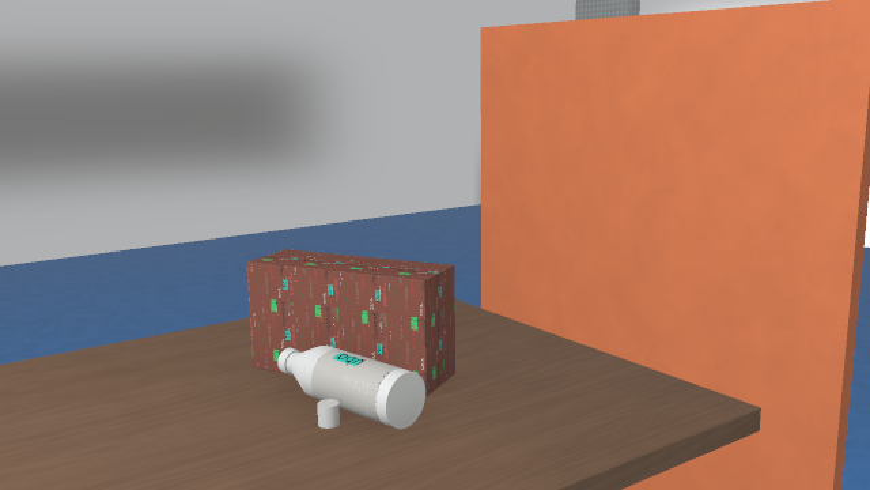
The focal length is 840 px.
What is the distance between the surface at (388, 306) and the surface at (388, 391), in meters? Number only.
0.132
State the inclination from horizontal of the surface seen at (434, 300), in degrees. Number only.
90
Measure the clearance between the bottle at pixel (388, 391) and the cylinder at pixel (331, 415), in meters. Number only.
0.005
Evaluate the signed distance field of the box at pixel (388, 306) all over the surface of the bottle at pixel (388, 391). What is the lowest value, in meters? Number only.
0.014
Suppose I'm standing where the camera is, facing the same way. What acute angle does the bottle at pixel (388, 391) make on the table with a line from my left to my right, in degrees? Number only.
42
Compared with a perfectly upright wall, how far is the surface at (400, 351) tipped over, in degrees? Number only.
0
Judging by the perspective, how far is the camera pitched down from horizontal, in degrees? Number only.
12
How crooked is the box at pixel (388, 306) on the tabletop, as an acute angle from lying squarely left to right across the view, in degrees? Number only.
25
